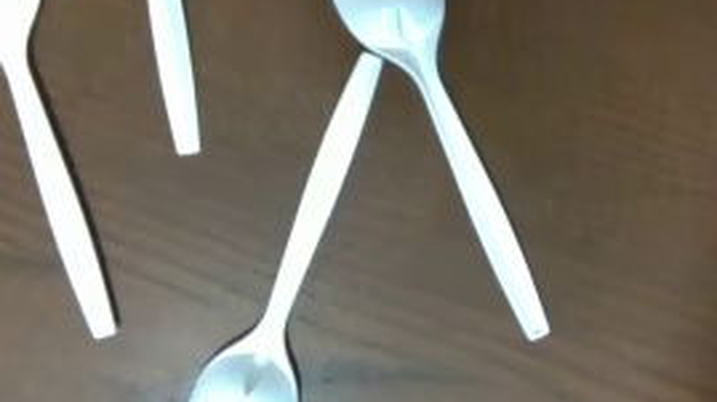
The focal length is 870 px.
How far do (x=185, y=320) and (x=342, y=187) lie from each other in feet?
0.24

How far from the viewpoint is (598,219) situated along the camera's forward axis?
30.3cm

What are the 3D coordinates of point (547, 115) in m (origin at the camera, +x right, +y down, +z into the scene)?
(0.066, -0.030, 0.301)

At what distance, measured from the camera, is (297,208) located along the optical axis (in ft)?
1.00

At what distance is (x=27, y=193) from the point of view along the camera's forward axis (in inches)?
12.00

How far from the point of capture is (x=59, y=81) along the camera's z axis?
0.30 metres

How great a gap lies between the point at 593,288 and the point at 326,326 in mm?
95

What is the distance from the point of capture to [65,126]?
0.30 m

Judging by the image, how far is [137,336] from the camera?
30.6 cm

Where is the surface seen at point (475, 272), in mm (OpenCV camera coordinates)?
(41, 25, 304)

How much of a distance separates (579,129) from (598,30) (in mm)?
35

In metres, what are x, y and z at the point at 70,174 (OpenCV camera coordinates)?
(-0.100, -0.009, 0.304)

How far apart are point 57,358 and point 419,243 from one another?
0.13 meters

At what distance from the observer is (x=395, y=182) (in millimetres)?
303

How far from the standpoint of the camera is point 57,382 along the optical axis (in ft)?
1.01

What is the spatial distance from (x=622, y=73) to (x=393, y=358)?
5.06 inches

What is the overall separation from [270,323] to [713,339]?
0.16 metres

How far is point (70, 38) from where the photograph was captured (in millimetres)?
302
